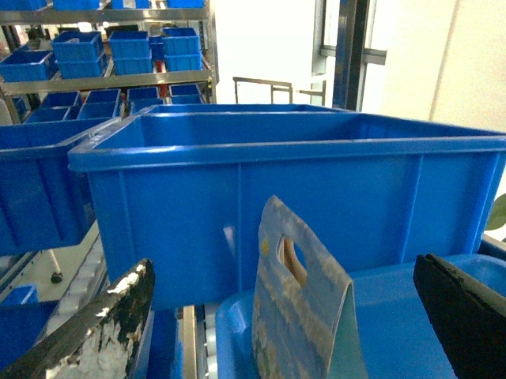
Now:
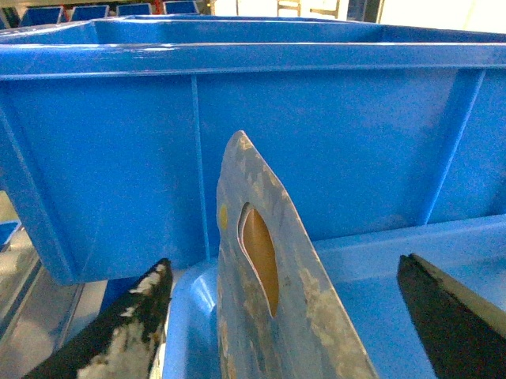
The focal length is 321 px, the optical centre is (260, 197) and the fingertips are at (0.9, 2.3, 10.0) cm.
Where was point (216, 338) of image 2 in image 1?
[251, 347]
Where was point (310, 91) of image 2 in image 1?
[314, 171]
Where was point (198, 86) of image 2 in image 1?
[241, 170]
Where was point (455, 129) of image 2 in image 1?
[411, 193]
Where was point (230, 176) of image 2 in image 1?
[269, 222]
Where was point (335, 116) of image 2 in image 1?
[331, 187]
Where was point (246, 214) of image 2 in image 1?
[281, 241]
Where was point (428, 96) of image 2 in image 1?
[390, 171]
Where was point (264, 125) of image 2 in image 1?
[283, 194]
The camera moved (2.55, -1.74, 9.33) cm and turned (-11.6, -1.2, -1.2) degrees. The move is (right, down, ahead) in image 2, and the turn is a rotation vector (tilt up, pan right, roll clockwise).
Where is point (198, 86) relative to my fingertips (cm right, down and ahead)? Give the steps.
Match in image 1: (241, 170)
Lens distortion: small
With the camera's turn undone = (241, 170) rotated by (11.6, 1.2, 1.2) degrees = (248, 102)
Parallax in x = 248 - 198 = 50 px
Pixels from centre = 248 - 260 = -12 px
Depth = (focal length · move right - pixels from centre · move ahead) / parallax = (321 · 2.55 - (-12) · 9.33) / 50 = (818.55 - (-111.96)) / 50 = 930.51 / 50 = 18.6 cm
Right of the camera = (x - centre x) · depth / focal length = (198 - 260) · 18.6 / 321 = -3.6 cm
Down from the camera = (y - centre y) · depth / focal length = (86 - 197) · 18.6 / 321 = -6.4 cm
From the fingertips = (right, down, depth) - fingertips = (-3.6, -6.4, 18.6) - (0.9, 2.3, 10.0) = (-4.5, -8.7, 8.6) cm
Would closing now pinch that exact spot? no
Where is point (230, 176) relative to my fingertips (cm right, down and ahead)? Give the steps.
Match in image 1: (269, 222)
Lens distortion: small
With the camera's turn undone = (269, 222) rotated by (11.6, 1.2, 1.2) degrees = (276, 157)
Parallax in x = 276 - 230 = 46 px
Pixels from centre = 276 - 260 = 16 px
Depth = (focal length · move right - pixels from centre · move ahead) / parallax = (321 · 2.55 - 16 · 9.33) / 46 = (818.55 - 149.28) / 46 = 669.27 / 46 = 14.5 cm
Right of the camera = (x - centre x) · depth / focal length = (230 - 260) · 14.5 / 321 = -1.4 cm
Down from the camera = (y - centre y) · depth / focal length = (176 - 197) · 14.5 / 321 = -0.9 cm
From the fingertips = (right, down, depth) - fingertips = (-1.4, -0.9, 14.5) - (0.9, 2.3, 10.0) = (-2.3, -3.2, 4.5) cm
Would closing now pinch that exact spot? no
